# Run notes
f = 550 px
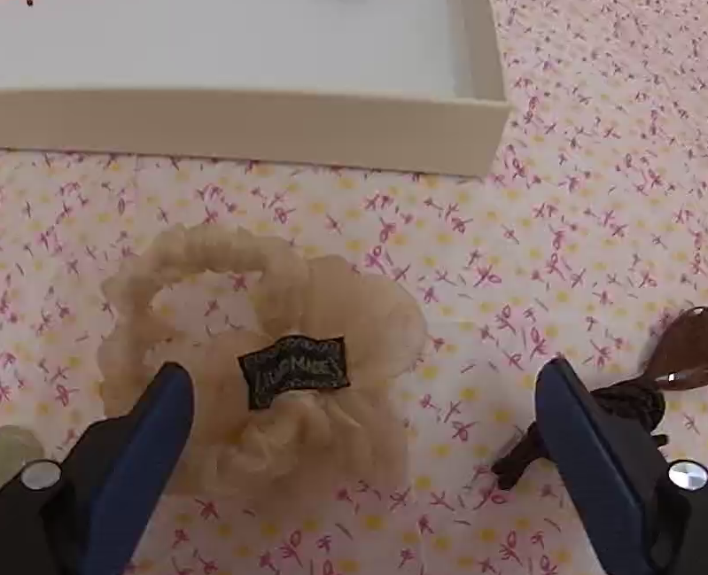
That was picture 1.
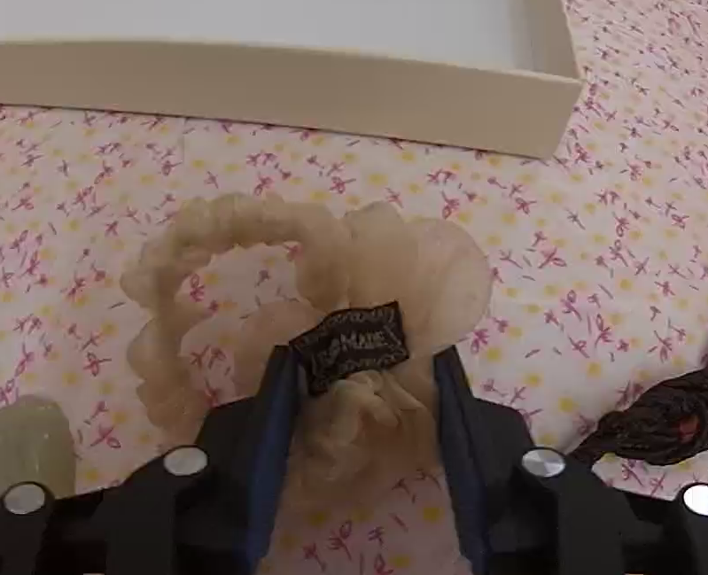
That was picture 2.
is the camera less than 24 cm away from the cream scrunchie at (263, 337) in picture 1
yes
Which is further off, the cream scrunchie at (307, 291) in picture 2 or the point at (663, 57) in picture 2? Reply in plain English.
Between the cream scrunchie at (307, 291) in picture 2 and the point at (663, 57) in picture 2, the object deeper in the scene is the point at (663, 57) in picture 2.
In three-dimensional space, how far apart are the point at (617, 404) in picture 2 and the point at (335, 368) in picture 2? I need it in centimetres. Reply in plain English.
The point at (617, 404) in picture 2 and the point at (335, 368) in picture 2 are 7.7 cm apart.
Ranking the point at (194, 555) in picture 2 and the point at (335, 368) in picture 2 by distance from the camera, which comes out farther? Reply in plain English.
Out of the point at (194, 555) in picture 2 and the point at (335, 368) in picture 2, the one further from the camera is the point at (335, 368) in picture 2.
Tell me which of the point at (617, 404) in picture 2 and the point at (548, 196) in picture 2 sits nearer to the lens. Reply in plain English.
Of the point at (617, 404) in picture 2 and the point at (548, 196) in picture 2, the one in front from the camera's view is the point at (617, 404) in picture 2.
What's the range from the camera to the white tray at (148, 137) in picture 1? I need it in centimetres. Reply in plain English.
The white tray at (148, 137) in picture 1 sits 17.2 cm from the camera.
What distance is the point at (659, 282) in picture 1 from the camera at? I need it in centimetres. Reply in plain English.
Measured from the camera, the point at (659, 282) in picture 1 is 16.3 cm away.
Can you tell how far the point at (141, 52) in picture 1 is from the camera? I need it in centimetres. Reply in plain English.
The point at (141, 52) in picture 1 has a depth from the camera of 20.8 cm.
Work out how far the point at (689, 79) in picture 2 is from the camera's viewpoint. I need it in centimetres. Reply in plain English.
The depth of the point at (689, 79) in picture 2 is 19.5 cm.
